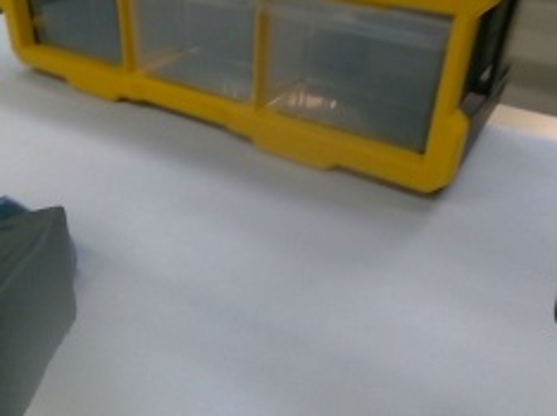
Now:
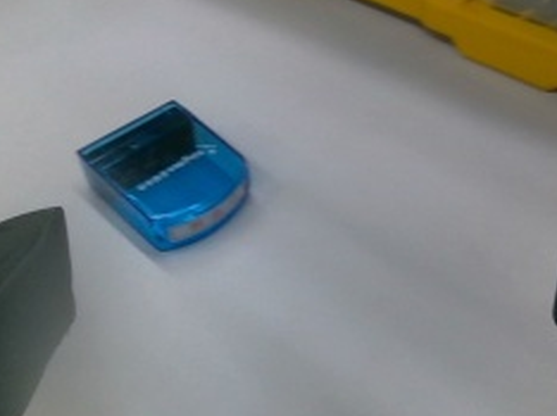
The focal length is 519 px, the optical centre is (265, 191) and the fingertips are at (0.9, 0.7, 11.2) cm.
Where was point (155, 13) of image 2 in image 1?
out of view
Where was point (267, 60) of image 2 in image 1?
[97, 163]
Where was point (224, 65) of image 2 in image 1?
[57, 169]
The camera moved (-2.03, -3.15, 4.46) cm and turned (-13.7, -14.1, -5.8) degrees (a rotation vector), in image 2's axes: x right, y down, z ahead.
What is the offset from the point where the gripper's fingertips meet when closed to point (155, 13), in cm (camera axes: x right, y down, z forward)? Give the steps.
Same point in image 1: out of view, so can't triangulate
Depth by eye ≈ 33.4 cm
Right of the camera = (x - centre x) · depth / focal length = (155 - 265) · 33.4 / 519 = -7.1 cm
Down from the camera = (y - centre y) · depth / focal length = (13 - 191) · 33.4 / 519 = -11.5 cm
Offset = (right, down, depth) - fingertips = (-7.1, -11.5, 33.4) - (0.9, 0.7, 11.2) = (-8.0, -12.2, 22.2) cm
Between the fingers? no
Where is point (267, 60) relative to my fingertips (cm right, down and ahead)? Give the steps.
Same point in image 1: (97, 163)
Lens distortion: small
With the camera's turn undone = (97, 163) rotated by (13.7, 14.1, 5.8) degrees = (236, 28)
Shift in y = 28 - 60 = -32 px
Pixels from centre = 28 - 191 = -163 px
Depth = (focal length · move down - pixels from centre · move ahead) / shift = (519 · (-3.15) - (-163) · 4.46) / (-32) = (-1634.85 - (-726.98)) / (-32) = -907.87 / (-32) = 28.4 cm
Right of the camera = (x - centre x) · depth / focal length = (267 - 265) · 28.4 / 519 = 0.1 cm
Down from the camera = (y - centre y) · depth / focal length = (60 - 191) · 28.4 / 519 = -7.2 cm
Offset = (right, down, depth) - fingertips = (0.1, -7.2, 28.4) - (0.9, 0.7, 11.2) = (-0.8, -7.9, 17.2) cm
Between the fingers? no
